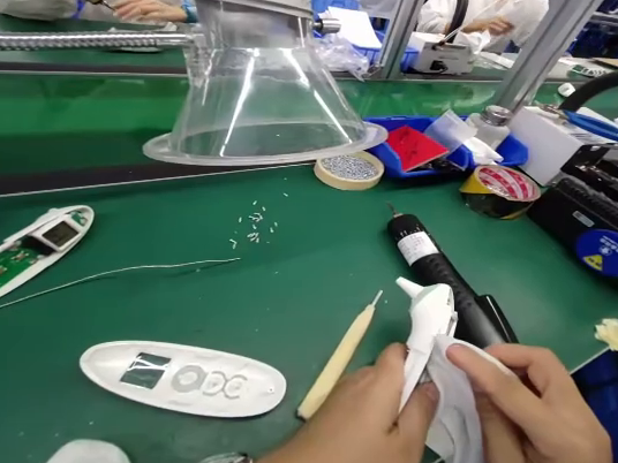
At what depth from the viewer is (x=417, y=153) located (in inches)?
16.19

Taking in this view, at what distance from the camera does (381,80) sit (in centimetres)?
74.5

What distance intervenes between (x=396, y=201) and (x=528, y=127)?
0.271 m

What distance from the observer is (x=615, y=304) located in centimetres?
36.0

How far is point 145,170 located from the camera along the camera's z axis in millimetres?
445

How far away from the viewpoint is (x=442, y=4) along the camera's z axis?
38.69 inches

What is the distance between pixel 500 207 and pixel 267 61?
0.332 metres

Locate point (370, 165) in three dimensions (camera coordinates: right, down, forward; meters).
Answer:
(0.077, -0.111, 0.444)

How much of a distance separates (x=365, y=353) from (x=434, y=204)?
0.746 feet

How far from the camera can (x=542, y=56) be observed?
0.399 meters

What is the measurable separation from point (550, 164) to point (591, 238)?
17.5cm

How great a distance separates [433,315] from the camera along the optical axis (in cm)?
25.6

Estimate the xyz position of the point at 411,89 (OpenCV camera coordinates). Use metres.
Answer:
(0.268, -0.494, 0.846)

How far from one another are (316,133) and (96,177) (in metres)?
0.331

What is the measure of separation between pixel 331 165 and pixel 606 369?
3.161 ft

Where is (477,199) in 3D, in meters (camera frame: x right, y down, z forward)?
(0.202, -0.050, 0.413)

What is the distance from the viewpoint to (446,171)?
1.345 feet

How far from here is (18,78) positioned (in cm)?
76.9
